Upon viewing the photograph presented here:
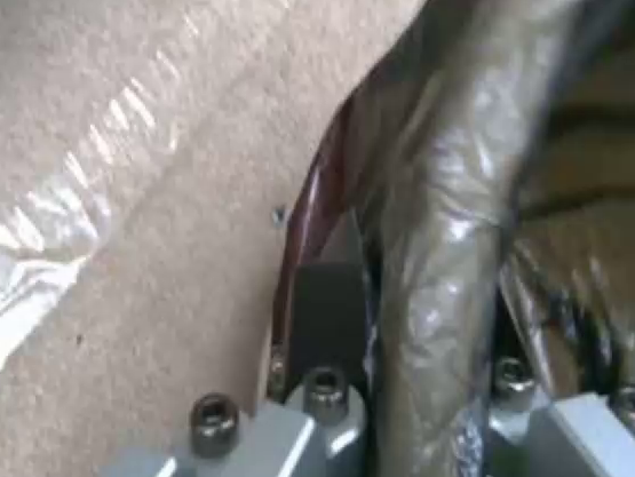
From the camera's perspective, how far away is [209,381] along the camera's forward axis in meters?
0.290

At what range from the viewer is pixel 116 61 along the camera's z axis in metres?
0.293

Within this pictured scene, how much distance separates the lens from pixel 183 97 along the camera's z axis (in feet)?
1.007

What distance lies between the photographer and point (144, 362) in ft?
0.901

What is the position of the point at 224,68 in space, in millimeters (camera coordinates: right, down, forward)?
(-54, -74, 321)

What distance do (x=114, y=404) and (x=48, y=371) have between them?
0.032 meters

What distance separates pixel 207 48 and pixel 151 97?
0.136ft

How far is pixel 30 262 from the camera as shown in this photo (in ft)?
0.853

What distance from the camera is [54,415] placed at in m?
0.253

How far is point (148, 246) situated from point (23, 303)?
6.1 cm

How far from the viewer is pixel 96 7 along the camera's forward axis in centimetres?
29.4

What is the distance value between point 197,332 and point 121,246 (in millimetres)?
50

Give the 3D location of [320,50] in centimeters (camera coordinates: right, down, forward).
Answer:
(0.2, -9.0, 35.5)

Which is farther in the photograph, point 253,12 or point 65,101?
point 253,12

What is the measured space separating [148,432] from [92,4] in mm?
171

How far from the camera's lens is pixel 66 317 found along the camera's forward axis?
0.862ft

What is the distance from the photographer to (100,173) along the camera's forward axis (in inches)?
11.02

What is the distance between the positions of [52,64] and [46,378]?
11.8cm

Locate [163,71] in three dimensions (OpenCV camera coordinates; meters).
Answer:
(-0.085, -0.069, 0.304)

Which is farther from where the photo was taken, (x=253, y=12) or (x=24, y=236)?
(x=253, y=12)
